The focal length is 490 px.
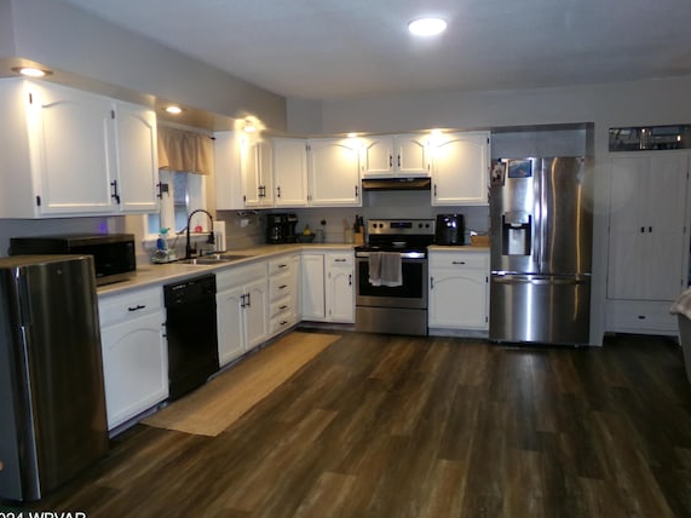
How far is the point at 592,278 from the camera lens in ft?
14.6

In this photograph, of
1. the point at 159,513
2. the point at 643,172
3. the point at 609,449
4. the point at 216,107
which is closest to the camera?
the point at 159,513

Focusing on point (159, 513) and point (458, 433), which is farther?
point (458, 433)

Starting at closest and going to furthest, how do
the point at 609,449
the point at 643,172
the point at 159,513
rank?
the point at 159,513
the point at 609,449
the point at 643,172

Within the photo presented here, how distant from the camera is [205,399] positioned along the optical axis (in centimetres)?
348

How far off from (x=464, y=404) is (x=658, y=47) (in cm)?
274

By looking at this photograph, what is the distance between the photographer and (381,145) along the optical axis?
5.10 metres

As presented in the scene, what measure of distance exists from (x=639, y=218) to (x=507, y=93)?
1.72 metres

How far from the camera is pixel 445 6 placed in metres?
2.55

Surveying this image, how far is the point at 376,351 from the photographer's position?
4.54 meters

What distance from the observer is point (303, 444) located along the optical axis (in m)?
2.82

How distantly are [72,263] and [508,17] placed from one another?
2.64m

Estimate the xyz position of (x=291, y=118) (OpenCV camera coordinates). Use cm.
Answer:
(-54, -142, 497)

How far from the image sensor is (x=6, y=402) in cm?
228

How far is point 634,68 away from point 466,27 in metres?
1.80

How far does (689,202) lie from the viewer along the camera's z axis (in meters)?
4.45

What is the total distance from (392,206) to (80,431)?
3.81 m

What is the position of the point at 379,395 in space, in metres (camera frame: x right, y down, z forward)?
(0.24, 0.97, 3.51)

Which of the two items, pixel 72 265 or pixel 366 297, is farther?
pixel 366 297

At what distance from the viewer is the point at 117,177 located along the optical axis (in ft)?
10.5

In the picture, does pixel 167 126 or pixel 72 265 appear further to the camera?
pixel 167 126

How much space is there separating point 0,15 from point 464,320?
4121 mm

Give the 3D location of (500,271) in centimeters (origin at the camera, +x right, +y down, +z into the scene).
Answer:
(146, 12, 460)
